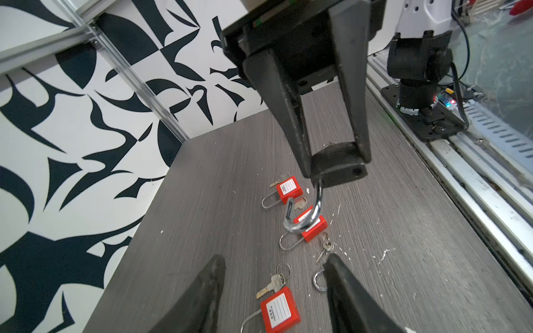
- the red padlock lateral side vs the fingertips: Right.
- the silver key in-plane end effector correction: 0.1 cm to the right, 21.3 cm down.
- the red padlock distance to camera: 25.3 cm.
